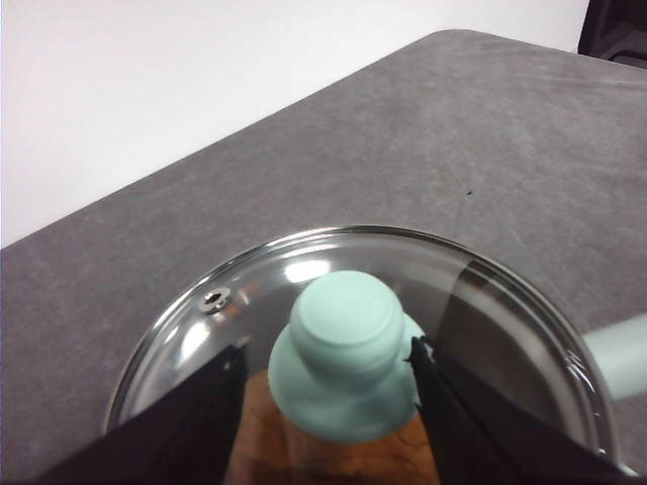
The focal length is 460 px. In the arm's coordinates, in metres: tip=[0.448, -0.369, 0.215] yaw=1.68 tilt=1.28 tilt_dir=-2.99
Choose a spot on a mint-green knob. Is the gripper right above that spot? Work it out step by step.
Mint-green knob: pixel (344, 345)
Where the gripper would land: (334, 353)
Gap right in the picture ≈ 0.004 m
Gap up in the picture ≈ -0.003 m
Picture right, in the arm's axes = (cos(yaw), sin(yaw)) = (cos(1.68), sin(1.68)) = (-0.109, 0.994)
Picture up, in the arm's axes = (-sin(yaw), cos(yaw)) = (-0.994, -0.109)
Move = gap right × picture right + gap up × picture up = 0.004 × (-0.109, 0.994) + (-0.003) × (-0.994, -0.109) = (0.003, 0.004) m
New position = tip + move = (0.448, -0.369) + (0.003, 0.004) = (0.451, -0.365) m
Length of the move = √(0.003² + 0.004²) = 0.005 m
Lined up (within 0.02 m)? 0.005 < 0.02, so yes
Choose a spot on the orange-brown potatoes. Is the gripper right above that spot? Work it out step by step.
Orange-brown potatoes: pixel (258, 425)
Where the gripper would land: (334, 353)
Gap right in the picture ≈ -0.030 m
Gap up in the picture ≈ 0.004 m
Picture right, in the arm's axes = (cos(yaw), sin(yaw)) = (cos(1.68), sin(1.68)) = (-0.109, 0.994)
Picture up, in the arm's axes = (-sin(yaw), cos(yaw)) = (-0.994, -0.109)
Move = gap right × picture right + gap up × picture up = -0.030 × (-0.109, 0.994) + 0.004 × (-0.994, -0.109) = (-0.001, -0.030) m
New position = tip + move = (0.448, -0.369) + (-0.001, -0.030) = (0.447, -0.399) m
Length of the move = √((-0.001)² + (-0.030)²) = 0.030 m
Lined up (within 0.02 m)? 0.030 ≥ 0.02, so no
